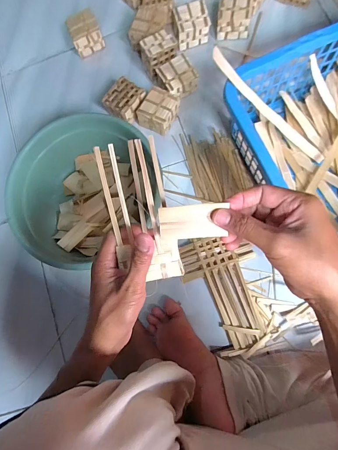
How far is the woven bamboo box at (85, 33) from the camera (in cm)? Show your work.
Edges: (77, 12), (93, 54)
Real size ≈ 11.0 cm
Size in pixels = √((93 - 77)² + (54 - 12)²) = 45 px
Focal length ≈ 270 px
Depth = focal length × real size / size in pixels = 270 × 11.0 / 45 = 66.0 cm
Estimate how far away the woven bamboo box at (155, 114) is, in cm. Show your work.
Edges: (168, 92), (148, 129)
Real size ≈ 9.4 cm
Size in pixels = √((168 - 148)² + (129 - 92)²) = 42 px
Depth = focal length × real size / size in pixels = 270 × 9.4 / 42 = 60.4 cm
